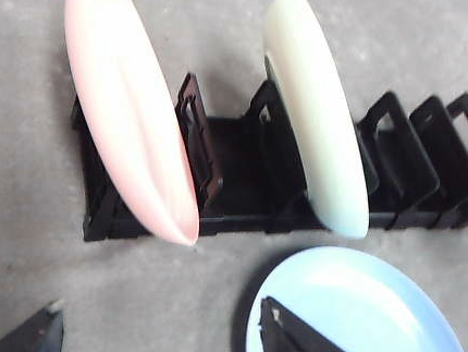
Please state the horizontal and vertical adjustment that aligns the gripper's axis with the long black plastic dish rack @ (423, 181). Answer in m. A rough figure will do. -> You'd move 0.23 meters to the right and 0.07 meters down.
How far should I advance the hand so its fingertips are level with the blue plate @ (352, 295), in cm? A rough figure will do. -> Close to 27 centimeters.
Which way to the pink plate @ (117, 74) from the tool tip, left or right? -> The pink plate @ (117, 74)? left.
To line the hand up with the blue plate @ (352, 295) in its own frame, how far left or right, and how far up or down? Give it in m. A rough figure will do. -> The alignment correction needed for the blue plate @ (352, 295) in the gripper frame is 0.16 meters to the right and 0.16 meters down.
